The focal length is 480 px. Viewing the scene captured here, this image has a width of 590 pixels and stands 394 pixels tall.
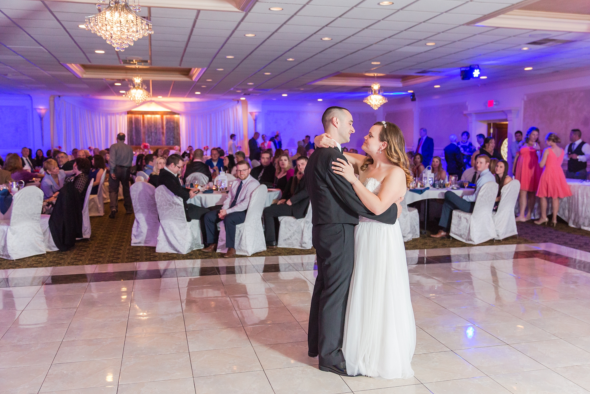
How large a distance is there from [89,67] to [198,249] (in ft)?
23.8

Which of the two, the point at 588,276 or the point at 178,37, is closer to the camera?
the point at 588,276

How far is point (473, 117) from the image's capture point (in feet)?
44.4

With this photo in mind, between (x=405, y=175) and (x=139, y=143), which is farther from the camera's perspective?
(x=139, y=143)

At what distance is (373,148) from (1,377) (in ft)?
8.22

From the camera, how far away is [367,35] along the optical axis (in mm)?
6859

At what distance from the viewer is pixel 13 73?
420 inches

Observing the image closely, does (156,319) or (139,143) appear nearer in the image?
(156,319)

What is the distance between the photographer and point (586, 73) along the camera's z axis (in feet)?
32.1

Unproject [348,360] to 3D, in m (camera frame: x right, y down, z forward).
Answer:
(0.30, 0.93, 2.72)

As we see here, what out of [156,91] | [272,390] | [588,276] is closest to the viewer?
[272,390]

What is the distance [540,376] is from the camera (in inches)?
108

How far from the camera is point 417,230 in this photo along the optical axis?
6.96 metres

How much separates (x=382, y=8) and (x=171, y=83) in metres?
8.34

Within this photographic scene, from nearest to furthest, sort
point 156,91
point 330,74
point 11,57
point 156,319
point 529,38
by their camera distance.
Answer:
point 156,319 < point 529,38 < point 11,57 < point 330,74 < point 156,91

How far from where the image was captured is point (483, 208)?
657cm

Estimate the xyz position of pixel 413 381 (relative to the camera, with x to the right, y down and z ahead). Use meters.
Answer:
(0.67, 1.04, 2.69)

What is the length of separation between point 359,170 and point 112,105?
15.7 m

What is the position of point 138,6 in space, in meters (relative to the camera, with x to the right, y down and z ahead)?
(-1.49, -1.83, 4.58)

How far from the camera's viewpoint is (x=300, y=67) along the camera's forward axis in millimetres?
9866

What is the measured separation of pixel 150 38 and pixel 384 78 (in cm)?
762

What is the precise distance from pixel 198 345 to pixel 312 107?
15893mm

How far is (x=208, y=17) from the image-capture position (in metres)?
5.89
